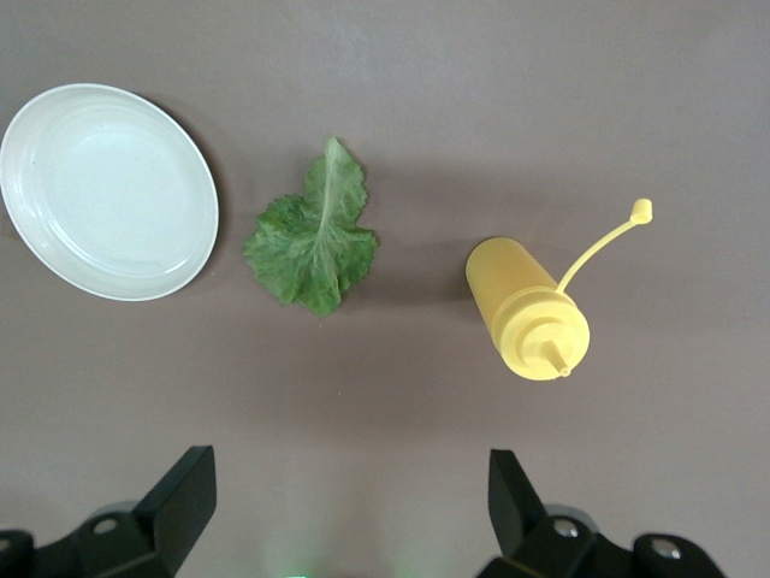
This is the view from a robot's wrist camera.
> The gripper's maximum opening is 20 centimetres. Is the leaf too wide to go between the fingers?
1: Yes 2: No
2
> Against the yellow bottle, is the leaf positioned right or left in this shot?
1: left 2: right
1
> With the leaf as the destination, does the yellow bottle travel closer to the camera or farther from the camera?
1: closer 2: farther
2
